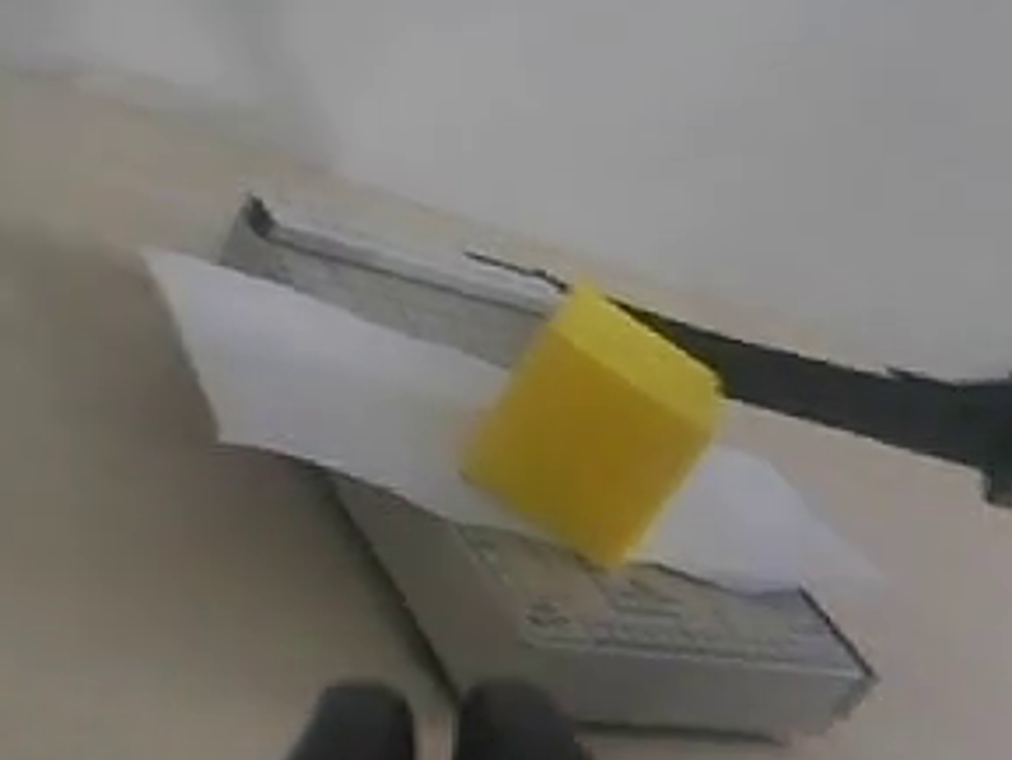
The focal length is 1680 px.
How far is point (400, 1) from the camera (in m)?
0.783
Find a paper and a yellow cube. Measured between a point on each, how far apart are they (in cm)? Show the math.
Paper: at (309, 383), depth ≈ 55.3 cm
Yellow cube: at (607, 411), depth ≈ 54.3 cm
Gap across the image ≈ 9.7 cm
Depth gap = 55.3 - 54.3 = 1.0 cm
Total distance = √(gap across the image² + depth gap²) = √(9.7² + 1.0²) = 9.8 cm
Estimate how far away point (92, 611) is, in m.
0.462
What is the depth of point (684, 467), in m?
0.546
